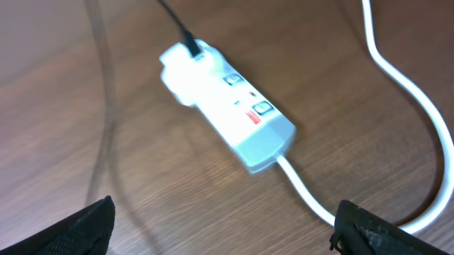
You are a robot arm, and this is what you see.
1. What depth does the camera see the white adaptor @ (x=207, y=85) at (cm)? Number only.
25.4
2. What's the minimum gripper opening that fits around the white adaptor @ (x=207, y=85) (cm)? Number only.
6.5
